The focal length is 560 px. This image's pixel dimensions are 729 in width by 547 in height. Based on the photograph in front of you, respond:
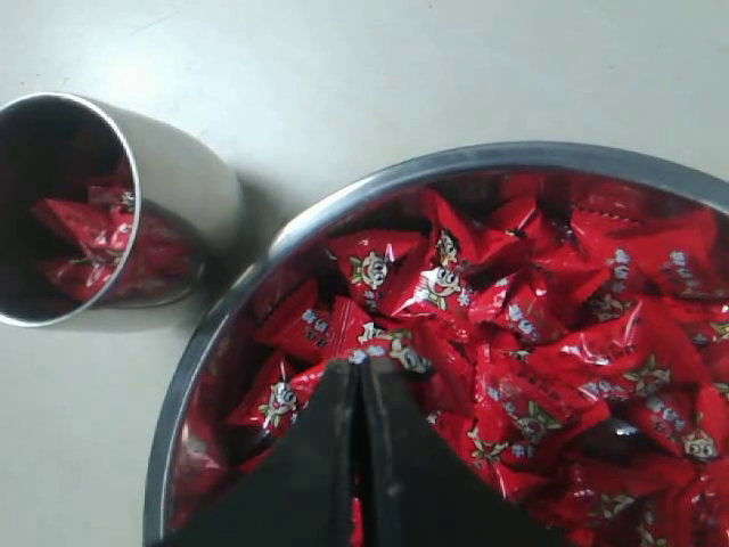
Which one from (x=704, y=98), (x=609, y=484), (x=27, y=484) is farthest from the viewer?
(x=27, y=484)

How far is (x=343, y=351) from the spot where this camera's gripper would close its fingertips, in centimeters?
7.2

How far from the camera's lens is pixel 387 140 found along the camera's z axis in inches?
8.32

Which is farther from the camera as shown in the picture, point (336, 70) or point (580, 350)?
point (336, 70)

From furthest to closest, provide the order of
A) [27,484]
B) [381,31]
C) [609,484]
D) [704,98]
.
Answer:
[27,484] → [381,31] → [704,98] → [609,484]

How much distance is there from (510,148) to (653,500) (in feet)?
0.360

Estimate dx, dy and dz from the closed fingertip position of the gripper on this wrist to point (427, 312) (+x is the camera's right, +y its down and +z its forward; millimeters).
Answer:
(22, -10, 67)

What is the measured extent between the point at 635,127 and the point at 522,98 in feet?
0.126

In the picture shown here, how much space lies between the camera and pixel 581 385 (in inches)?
6.48

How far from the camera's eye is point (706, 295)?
0.533 ft

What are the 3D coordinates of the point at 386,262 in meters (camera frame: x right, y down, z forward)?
(0.008, 0.005, 0.187)

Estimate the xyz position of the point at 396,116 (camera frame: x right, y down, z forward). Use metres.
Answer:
(0.013, -0.049, 0.211)

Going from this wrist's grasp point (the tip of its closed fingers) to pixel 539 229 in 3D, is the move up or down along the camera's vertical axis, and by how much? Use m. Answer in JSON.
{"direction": "up", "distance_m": 0.038}

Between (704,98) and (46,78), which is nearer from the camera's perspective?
(704,98)

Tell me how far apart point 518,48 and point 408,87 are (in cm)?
4.1

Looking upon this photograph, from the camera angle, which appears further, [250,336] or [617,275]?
[250,336]

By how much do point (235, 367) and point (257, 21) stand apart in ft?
0.452

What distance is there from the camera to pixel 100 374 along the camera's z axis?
236mm

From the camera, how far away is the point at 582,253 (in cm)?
17.6

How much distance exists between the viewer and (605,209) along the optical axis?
17.0cm

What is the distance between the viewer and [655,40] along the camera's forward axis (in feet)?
0.624

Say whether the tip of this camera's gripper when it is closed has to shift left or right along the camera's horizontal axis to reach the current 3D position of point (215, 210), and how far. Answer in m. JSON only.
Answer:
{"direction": "left", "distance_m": 0.048}

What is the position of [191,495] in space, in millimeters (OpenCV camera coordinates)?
(-58, 83, 191)

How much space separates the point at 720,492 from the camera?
0.503ft

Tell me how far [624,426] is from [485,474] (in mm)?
44

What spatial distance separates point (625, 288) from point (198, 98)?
0.580ft

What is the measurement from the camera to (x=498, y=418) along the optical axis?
6.69 inches
